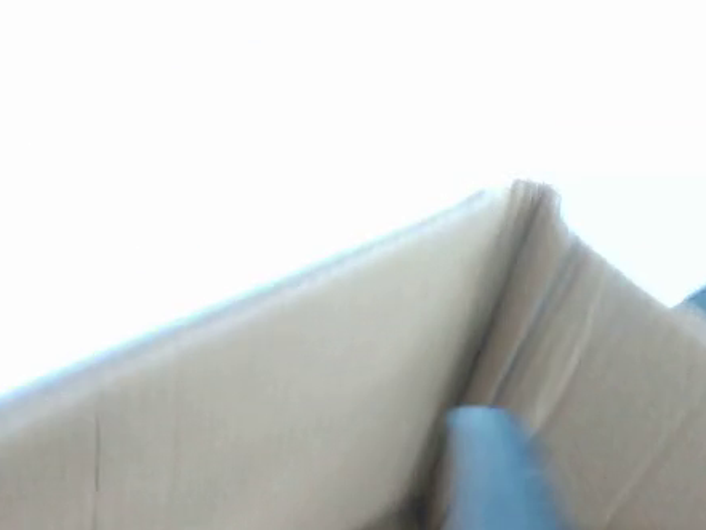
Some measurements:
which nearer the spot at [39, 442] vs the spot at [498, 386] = The spot at [39, 442]
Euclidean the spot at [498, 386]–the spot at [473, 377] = 18 mm
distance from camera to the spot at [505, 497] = 90 mm
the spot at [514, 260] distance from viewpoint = 407 mm
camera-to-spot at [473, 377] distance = 448 mm
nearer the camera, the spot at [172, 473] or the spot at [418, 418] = The spot at [172, 473]
